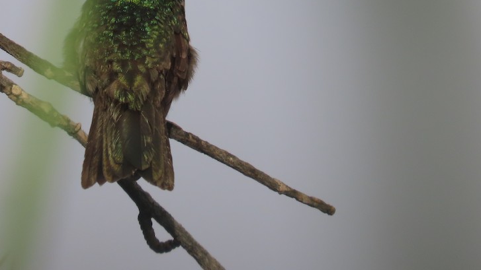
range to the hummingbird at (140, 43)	27.9cm.
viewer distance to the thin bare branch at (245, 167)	21.1cm.
